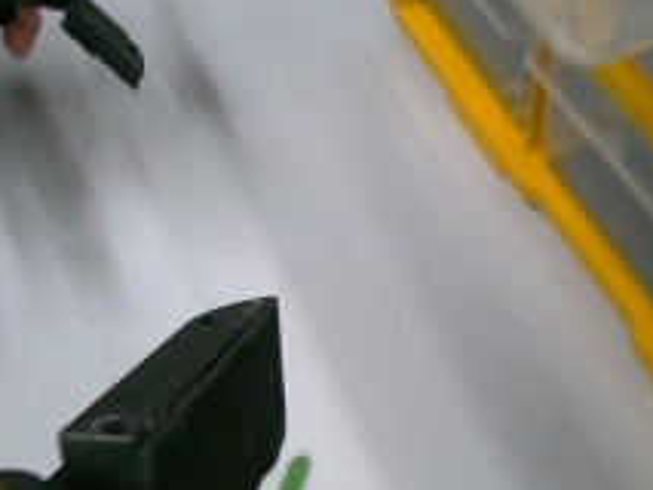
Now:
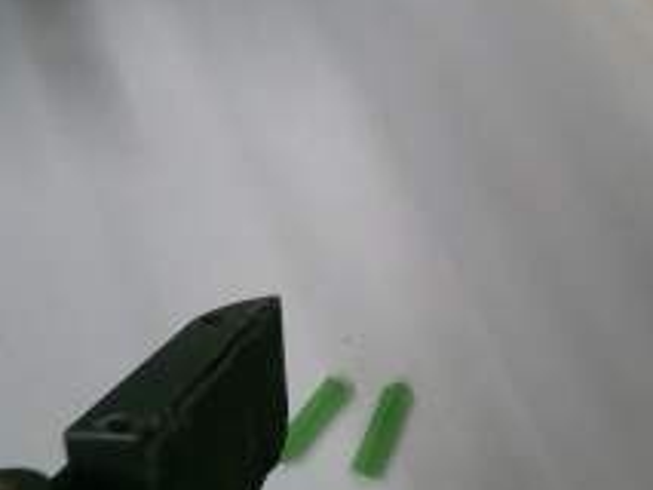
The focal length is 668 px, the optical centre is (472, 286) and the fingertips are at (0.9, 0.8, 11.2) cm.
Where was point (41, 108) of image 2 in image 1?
[63, 283]
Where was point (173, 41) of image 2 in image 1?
[153, 229]
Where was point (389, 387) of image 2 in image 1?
[294, 459]
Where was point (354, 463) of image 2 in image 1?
out of view
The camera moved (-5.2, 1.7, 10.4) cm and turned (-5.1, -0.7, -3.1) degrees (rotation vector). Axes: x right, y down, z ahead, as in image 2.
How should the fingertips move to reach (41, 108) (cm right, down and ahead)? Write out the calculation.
Same point in image 1: (63, 283)
Lens distortion: small
With the camera's turn undone = (63, 283) rotated by (5.1, 0.7, 3.1) degrees = (74, 202)
Parallax in y = 202 − 108 = 94 px
Pixels from centre = 202 − 286 = -84 px
Depth = (focal length × move down − pixels from centre × move ahead) ÷ parallax = (668 × 1.7 − (-84) × 10.4) ÷ 94 = (1135.6 − (-873.6)) ÷ 94 = 2009.2 ÷ 94 = 21.4 cm
Right of the camera ≈ -14.0 cm
Down from the camera ≈ -5.8 cm
From the fingertips = (right, down, depth) − fingertips = (-14.0, -5.8, 21.4) − (0.9, 0.8, 11.2) = (-14.9, -6.6, 10.2) cm
Between the fingers? no
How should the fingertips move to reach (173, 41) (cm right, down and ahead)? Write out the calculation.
Same point in image 1: (153, 229)
Lens distortion: small
With the camera's turn undone = (153, 229) rotated by (5.1, 0.7, 3.1) degrees = (164, 152)
Parallax in y = 152 − 41 = 111 px
Pixels from centre = 152 − 286 = -134 px
Depth = (focal length × move down − pixels from centre × move ahead) ÷ parallax = (668 × 1.7 − (-134) × 10.4) ÷ 111 = (1135.6 − (-1393.6)) ÷ 111 = 2529.2 ÷ 111 = 22.8 cm
Right of the camera ≈ -10.3 cm
Down from the camera ≈ -8.5 cm
From the fingertips = (right, down, depth) − fingertips = (-10.3, -8.5, 22.8) − (0.9, 0.8, 11.2) = (-11.2, -9.3, 11.6) cm
Between the fingers? no
